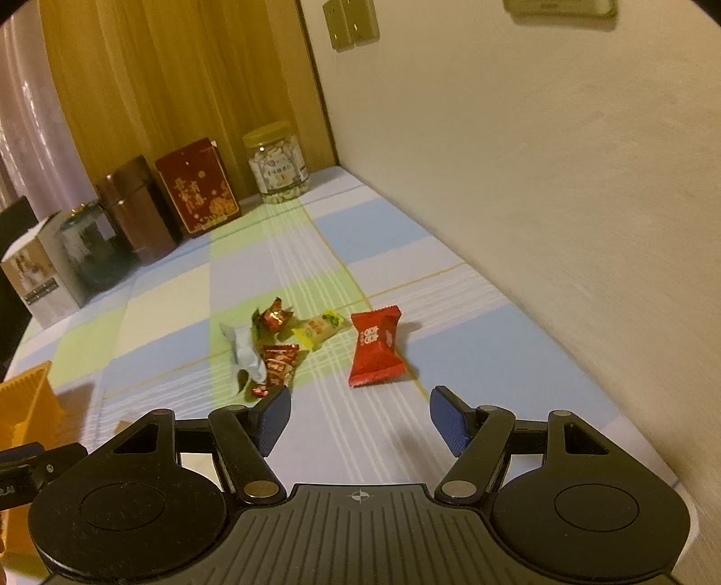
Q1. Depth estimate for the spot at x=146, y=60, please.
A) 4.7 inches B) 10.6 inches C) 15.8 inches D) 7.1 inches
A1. C) 15.8 inches

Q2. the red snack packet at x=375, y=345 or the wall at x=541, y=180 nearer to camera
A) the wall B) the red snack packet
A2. A) the wall

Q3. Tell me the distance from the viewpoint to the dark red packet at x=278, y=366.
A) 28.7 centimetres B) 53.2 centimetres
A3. A) 28.7 centimetres

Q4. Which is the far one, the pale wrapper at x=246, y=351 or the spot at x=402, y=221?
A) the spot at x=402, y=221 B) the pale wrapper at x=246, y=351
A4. A) the spot at x=402, y=221

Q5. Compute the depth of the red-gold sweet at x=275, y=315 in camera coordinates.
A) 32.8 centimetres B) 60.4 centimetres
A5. A) 32.8 centimetres

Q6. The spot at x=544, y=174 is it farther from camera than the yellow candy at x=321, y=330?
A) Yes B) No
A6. B) No

